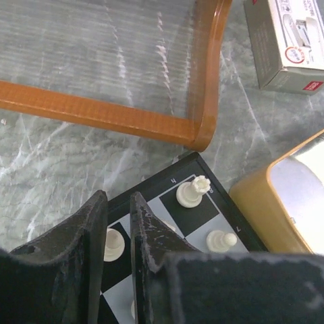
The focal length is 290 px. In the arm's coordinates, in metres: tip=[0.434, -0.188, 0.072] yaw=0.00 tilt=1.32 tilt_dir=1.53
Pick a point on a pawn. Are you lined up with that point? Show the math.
Pawn: at (114, 244)
Going straight down, the gripper lands at: (109, 218)
Offset right in the image ≈ 0.002 m
Offset up in the image ≈ -0.016 m
Image right, in the arm's axes = (cos(yaw), sin(yaw)) = (cos(0.00), sin(0.00)) = (1.000, 0.000)
Image up, in the arm's axes = (-sin(yaw), cos(yaw)) = (0.000, 1.000)
Move = offset right · image right + offset up · image up = 0.002 · (1.000, 0.000) + (-0.016) · (0.000, 1.000) = (0.002, -0.016) m
New position = tip + move = (0.434, -0.188) + (0.002, -0.016) = (0.436, -0.204) m
Length of the move = √(0.002² + (-0.016)²) = 0.016 m
Lined up (within 0.02 m)? 0.016 < 0.02, so yes
